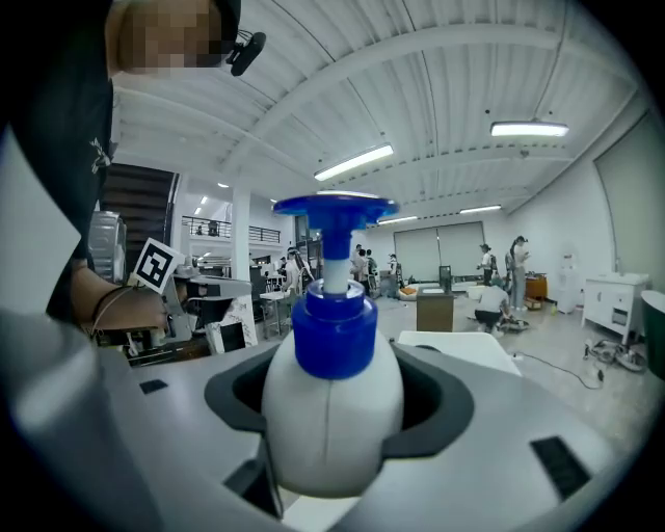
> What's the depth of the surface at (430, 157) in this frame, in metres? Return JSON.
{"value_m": 2.034}
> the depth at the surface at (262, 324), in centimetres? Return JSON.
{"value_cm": 254.9}
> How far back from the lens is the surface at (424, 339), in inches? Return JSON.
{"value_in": 42.7}
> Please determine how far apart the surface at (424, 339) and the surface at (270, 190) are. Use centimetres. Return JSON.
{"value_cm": 320.4}
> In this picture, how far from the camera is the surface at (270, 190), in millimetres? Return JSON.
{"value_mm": 2681}
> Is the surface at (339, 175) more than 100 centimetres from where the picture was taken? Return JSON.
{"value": true}
